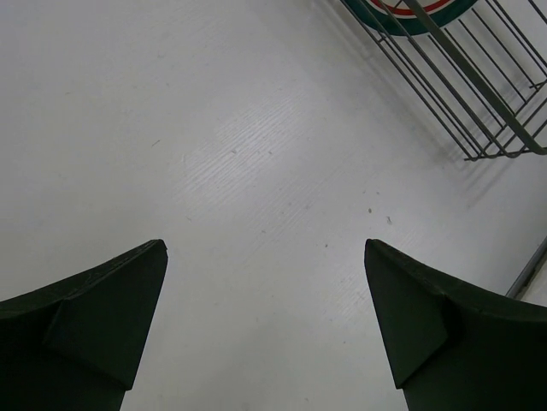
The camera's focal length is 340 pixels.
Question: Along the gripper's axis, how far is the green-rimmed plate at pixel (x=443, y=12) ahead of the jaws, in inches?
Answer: 12.0 inches

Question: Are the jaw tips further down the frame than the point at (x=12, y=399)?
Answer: no

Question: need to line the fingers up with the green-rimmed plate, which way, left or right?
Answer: right

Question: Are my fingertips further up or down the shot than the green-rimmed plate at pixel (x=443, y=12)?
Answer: down

